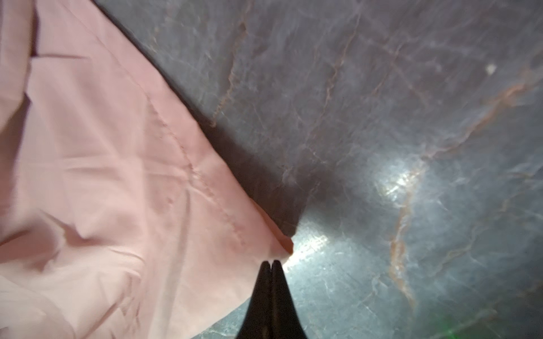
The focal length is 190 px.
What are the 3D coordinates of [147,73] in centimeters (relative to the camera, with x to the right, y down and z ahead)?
(-8.3, -5.8, 13.0)

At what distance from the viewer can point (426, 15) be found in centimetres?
8.7

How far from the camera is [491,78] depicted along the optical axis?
3.32 inches

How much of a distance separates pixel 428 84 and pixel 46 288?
31.9cm

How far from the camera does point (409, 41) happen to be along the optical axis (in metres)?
0.09

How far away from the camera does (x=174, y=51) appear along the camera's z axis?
125mm

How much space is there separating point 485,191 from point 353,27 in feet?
0.33

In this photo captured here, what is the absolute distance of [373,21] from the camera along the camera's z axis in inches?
3.64

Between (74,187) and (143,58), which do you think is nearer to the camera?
(143,58)

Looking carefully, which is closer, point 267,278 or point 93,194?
point 267,278

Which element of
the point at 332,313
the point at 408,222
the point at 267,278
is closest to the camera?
the point at 267,278

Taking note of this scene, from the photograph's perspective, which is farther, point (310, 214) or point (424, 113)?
point (310, 214)

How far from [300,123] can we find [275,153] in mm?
23

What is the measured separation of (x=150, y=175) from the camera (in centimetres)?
12.9

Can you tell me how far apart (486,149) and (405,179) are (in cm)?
3.5

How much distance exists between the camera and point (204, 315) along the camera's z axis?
12.7cm

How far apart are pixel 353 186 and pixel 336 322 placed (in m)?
0.09

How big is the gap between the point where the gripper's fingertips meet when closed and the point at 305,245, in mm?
39

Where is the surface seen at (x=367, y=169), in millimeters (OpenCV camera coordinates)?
(55, 3, 105)

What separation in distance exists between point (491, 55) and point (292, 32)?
90 millimetres

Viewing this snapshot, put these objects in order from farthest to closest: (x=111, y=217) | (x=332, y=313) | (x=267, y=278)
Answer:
(x=111, y=217)
(x=332, y=313)
(x=267, y=278)

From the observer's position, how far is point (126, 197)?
0.472 feet

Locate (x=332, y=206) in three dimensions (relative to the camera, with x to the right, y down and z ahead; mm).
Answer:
(39, 24, 114)

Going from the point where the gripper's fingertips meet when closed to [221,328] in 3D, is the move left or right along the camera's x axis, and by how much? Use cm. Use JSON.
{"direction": "left", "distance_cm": 3.8}

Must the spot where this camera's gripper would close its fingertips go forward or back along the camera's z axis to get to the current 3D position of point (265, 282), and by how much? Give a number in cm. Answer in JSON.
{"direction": "back", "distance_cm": 1.7}

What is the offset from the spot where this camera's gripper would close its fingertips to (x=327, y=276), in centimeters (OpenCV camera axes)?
(4.0, 1.8, 2.9)

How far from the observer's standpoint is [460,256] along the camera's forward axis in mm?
100
